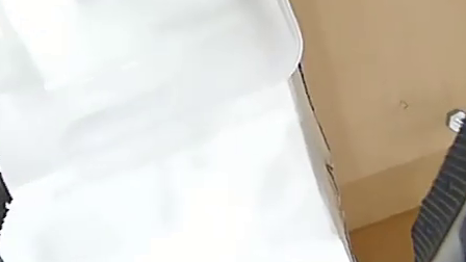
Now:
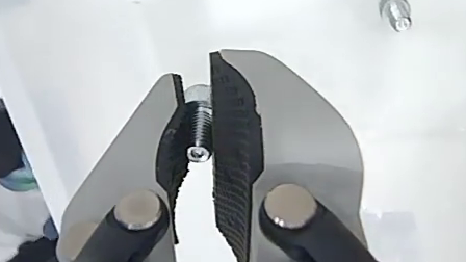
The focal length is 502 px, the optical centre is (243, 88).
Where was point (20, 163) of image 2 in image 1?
out of view
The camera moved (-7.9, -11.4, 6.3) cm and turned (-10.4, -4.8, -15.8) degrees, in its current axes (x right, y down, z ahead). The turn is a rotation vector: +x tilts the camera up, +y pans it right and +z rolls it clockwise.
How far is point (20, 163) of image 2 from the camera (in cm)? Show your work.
In image 1: out of view, so can't triangulate
Depth ≈ 98.4 cm
